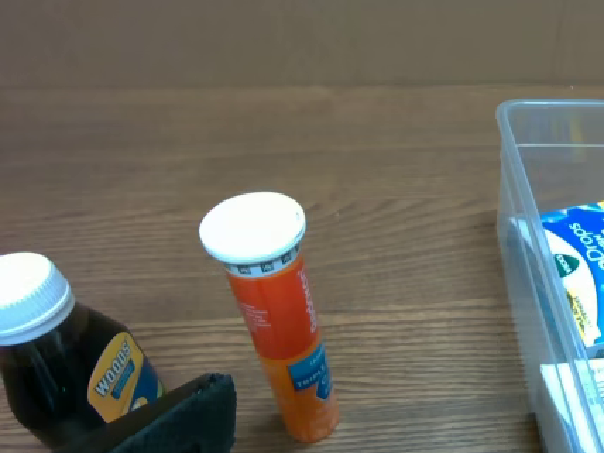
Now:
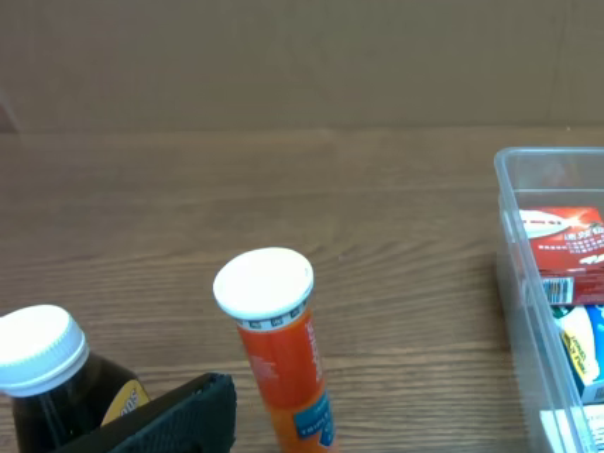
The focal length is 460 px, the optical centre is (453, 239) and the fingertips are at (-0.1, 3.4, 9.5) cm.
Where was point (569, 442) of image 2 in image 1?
[572, 396]
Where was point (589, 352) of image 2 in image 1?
[591, 313]
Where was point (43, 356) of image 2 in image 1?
[24, 303]
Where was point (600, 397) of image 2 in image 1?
[600, 357]
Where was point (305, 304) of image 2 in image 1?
[297, 249]
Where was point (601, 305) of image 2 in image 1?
out of view
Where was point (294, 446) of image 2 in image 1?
[290, 399]
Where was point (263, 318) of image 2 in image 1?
[252, 263]
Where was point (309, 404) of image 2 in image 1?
[304, 355]
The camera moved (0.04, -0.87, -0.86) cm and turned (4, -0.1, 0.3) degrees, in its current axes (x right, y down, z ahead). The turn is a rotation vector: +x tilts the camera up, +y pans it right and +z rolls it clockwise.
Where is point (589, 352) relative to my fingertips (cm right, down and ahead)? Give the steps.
In image 1: (591, 313)
Lens distortion: small
With the camera's turn undone = (591, 313) rotated by (-4, 0.1, -0.3) degrees = (594, 346)
Parallax in y = 346 - 352 = -6 px, too small to triangulate
Estimated depth ≈ 27.3 cm
Right of the camera = (x - centre x) × depth / focal length = (589 - 453) × 27.3 / 460 = 8.1 cm
Down from the camera = (y - centre y) × depth / focal length = (352 - 239) × 27.3 / 460 = 6.7 cm
From the fingertips = (right, down, depth) - fingertips = (8.1, 6.7, 27.3) - (-0.1, 3.4, 9.5) = (8.2, 3.3, 17.8) cm
Between the fingers? no
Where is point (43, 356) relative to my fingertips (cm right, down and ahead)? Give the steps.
In image 1: (24, 303)
Lens distortion: small
With the camera's turn undone = (24, 303) rotated by (-4, 0.1, -0.3) degrees = (21, 338)
Parallax in x = 21 - 43 = -22 px
Pixels from centre = 21 - 453 = -432 px
Depth = (focal length × move right - pixels from centre × move ahead) / parallax = (460 × 0.04 - (-432) × (-0.86)) / (-22) = (18.4 - 371.52) / (-22) = -353.12 / (-22) = 16.1 cm
Right of the camera ≈ -14.6 cm
Down from the camera ≈ 4.2 cm
From the fingertips = (right, down, depth) - fingertips = (-14.6, 4.2, 16.1) - (-0.1, 3.4, 9.5) = (-14.5, 0.8, 6.6) cm
Between the fingers? no
